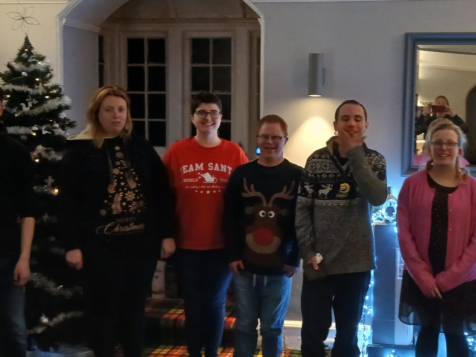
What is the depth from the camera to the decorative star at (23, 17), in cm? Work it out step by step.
Edge pixels: (12, 28), (36, 18)
Physical span parallel to the image plane ≈ 14.8 cm
Span in the image = √((36 - 12)² + (28 - 18)²) = 26 px
Focal length ≈ 710 px
Depth = focal length · physical span / span in the image = 710 · 14.8 / 26 = 404.2 cm
